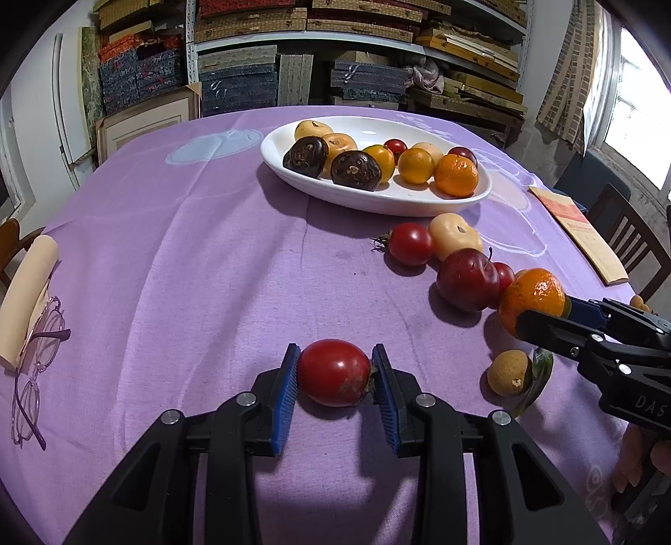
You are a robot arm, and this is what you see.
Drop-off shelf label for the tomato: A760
Is the red tomato at (333, 374) nearer the camera than the surface at (260, 307), or is it the reverse?

The red tomato at (333, 374).

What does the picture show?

A black gripper with blue-lined jaws is around a tomato on a purple-covered table, with a plate of fruit, loose fruit, glasses and another gripper nearby.

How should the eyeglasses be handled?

Pick them up gently by the frame, without pressing on the lenses or bending the arms.

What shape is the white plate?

The white plate is oval.

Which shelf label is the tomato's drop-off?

Shelf A760

The surface at (252, 297) — depth?

6.0 inches.

Using depth, how far is the surface at (287, 243) from the red tomato at (333, 374)?

4.5 inches.

